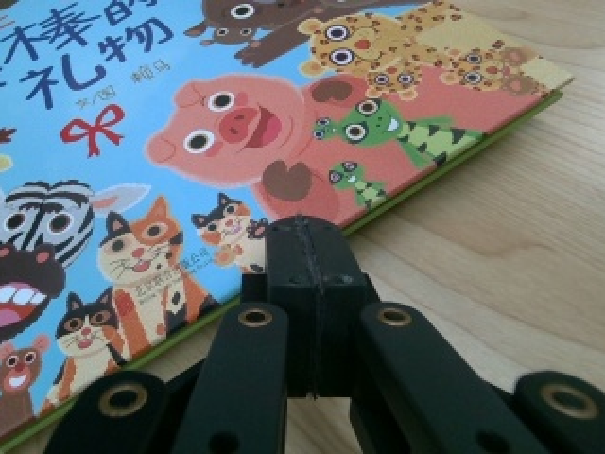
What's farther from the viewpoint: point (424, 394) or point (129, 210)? Ranking point (424, 394) and point (129, 210) by depth, the farther comes out as point (129, 210).
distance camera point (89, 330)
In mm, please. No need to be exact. From the lens, point (89, 330) is about 93mm away.
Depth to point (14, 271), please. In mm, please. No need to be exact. The distance between the lens and point (14, 271) is 107mm.
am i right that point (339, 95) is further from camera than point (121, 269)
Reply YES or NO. YES
